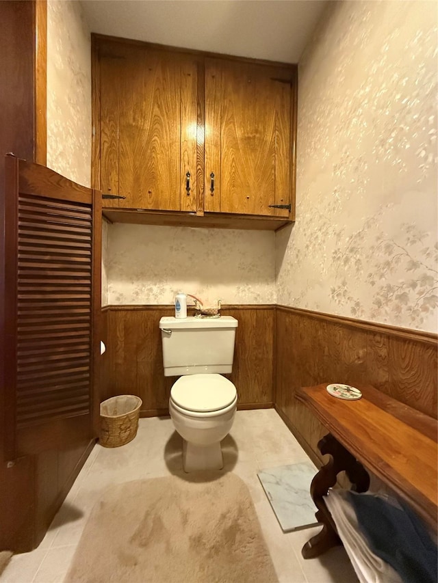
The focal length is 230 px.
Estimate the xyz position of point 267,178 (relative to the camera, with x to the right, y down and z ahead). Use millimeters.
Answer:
(330, -767, 1527)

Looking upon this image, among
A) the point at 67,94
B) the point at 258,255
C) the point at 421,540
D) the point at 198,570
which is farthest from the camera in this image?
the point at 258,255

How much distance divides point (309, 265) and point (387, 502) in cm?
104

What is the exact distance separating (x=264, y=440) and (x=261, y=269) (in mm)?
1208

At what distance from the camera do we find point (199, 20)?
4.09 feet

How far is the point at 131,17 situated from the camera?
4.07 ft

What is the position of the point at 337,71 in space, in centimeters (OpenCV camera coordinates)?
(58, -108, 111)

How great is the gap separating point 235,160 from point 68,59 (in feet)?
3.14

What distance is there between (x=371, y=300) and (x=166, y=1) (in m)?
1.78

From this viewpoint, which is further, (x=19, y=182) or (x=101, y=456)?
(x=101, y=456)

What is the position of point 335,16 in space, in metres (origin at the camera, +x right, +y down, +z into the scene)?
(0.58, -1.37, 1.12)

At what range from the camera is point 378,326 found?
0.87 metres

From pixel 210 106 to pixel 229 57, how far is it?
0.33 m

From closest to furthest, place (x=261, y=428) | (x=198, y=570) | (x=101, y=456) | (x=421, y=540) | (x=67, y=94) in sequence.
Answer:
(x=421, y=540) → (x=198, y=570) → (x=67, y=94) → (x=101, y=456) → (x=261, y=428)

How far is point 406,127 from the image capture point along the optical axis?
77 centimetres

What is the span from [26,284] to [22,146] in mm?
518

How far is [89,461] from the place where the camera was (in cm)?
128

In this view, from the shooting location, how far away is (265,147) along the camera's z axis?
1515 millimetres

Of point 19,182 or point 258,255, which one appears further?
point 258,255

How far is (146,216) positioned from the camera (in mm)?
1492

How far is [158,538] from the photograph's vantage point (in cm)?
89

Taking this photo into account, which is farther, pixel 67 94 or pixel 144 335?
pixel 144 335

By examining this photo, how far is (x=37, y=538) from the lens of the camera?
870mm
